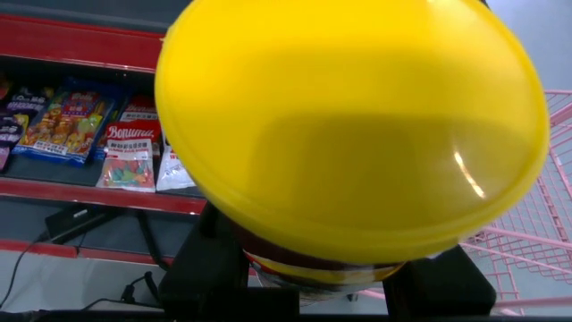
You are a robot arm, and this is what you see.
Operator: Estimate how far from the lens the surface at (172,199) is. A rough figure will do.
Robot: 65 centimetres from the camera.
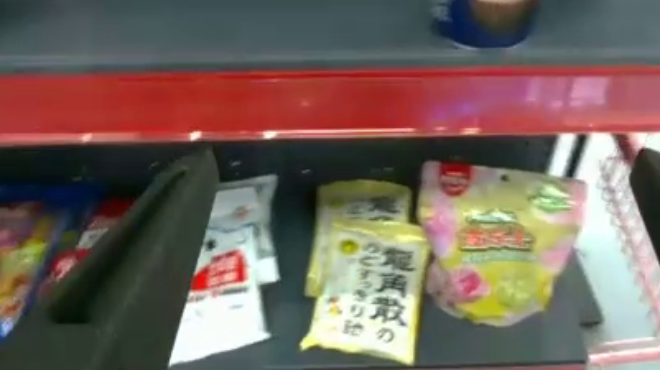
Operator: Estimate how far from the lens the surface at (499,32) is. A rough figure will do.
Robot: 30 centimetres from the camera.
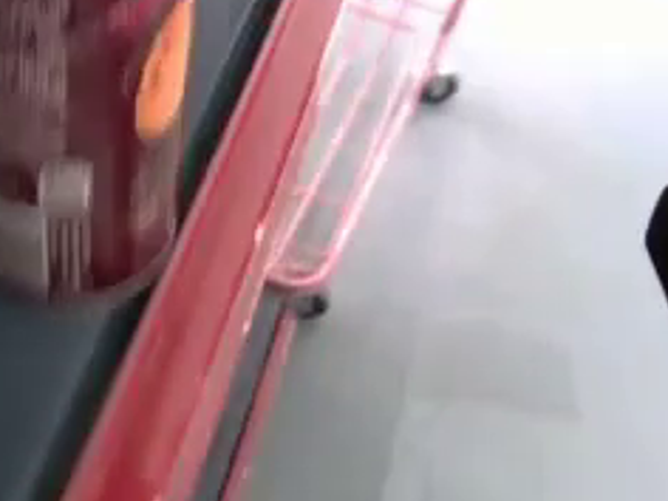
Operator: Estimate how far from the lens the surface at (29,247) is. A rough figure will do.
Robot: 24 centimetres from the camera.
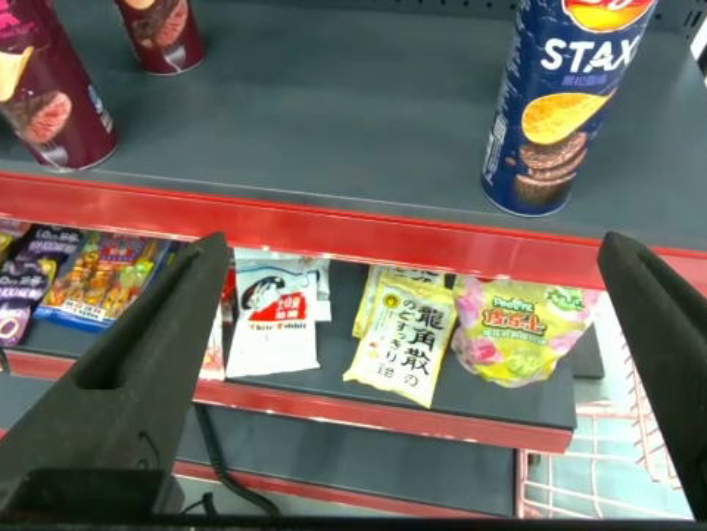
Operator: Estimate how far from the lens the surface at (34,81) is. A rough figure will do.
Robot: 32 centimetres from the camera.
